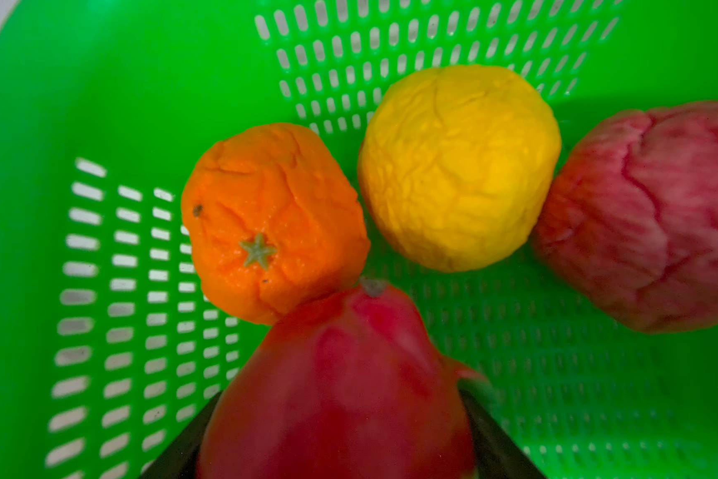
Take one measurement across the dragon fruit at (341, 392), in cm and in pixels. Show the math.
Physical span: about 5.8 cm
Edges: (225, 392), (457, 392)
Span in the image = 457 - 225 = 232 px
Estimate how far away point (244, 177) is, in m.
0.083
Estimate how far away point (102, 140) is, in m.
0.086
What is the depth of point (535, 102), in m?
0.086
